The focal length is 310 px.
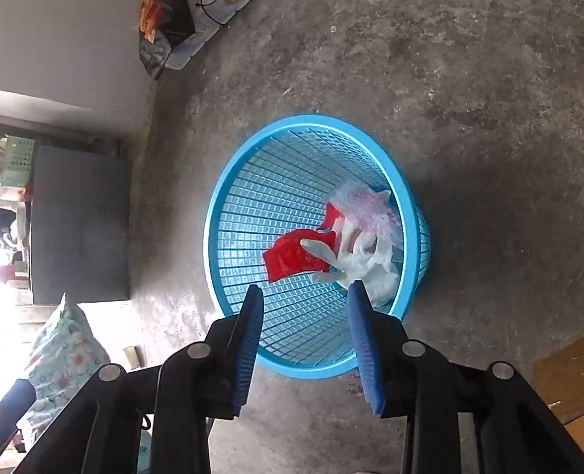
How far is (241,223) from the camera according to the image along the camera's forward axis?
14.58 inches

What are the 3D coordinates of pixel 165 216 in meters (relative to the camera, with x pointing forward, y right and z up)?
(0.847, -0.372, 0.058)

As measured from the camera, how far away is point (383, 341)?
8.6 cm

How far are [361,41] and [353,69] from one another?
62 millimetres

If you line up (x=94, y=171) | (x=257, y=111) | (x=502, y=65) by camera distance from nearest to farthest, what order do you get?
(x=502, y=65) → (x=257, y=111) → (x=94, y=171)

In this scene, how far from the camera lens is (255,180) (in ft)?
1.158

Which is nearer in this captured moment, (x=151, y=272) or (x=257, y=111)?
(x=257, y=111)

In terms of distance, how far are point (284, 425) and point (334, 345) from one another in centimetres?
37.5

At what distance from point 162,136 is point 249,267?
2.399ft

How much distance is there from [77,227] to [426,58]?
1123 millimetres

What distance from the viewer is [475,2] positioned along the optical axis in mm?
319

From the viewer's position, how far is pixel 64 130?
86.0 cm

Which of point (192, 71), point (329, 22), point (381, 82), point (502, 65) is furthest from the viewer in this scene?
point (192, 71)

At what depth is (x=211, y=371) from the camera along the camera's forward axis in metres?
0.071

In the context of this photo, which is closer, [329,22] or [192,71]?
[329,22]

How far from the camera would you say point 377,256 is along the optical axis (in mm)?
351

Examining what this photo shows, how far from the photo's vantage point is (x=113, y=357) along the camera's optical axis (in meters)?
1.214

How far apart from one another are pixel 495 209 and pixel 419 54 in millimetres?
269

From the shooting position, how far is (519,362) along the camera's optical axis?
0.983 ft

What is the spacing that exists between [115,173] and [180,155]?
412 mm

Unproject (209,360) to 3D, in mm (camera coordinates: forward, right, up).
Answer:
(73, -21, -32)

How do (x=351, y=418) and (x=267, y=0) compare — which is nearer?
(x=351, y=418)

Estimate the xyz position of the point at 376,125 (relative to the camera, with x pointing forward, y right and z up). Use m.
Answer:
(0.444, 0.132, 0.174)
